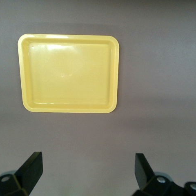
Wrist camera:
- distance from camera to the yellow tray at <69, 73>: 0.568 metres.
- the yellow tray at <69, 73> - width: 0.337 metres.
